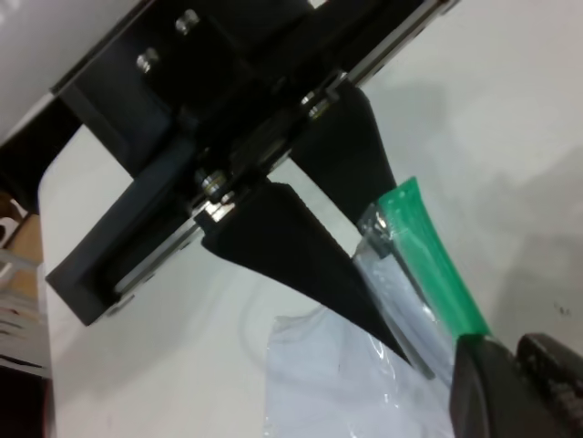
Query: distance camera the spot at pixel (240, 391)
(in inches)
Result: Maybe 12.6 in.
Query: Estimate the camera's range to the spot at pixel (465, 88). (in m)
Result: Estimated at 0.302 m.
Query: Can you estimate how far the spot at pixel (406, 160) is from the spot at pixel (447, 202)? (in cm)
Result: ~4.1 cm
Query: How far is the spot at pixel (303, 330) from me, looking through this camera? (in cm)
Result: 30.6 cm from the camera.
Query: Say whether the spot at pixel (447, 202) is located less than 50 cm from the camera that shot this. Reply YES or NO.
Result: YES.
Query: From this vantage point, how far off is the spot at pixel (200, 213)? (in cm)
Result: Looks like 14.1 cm.
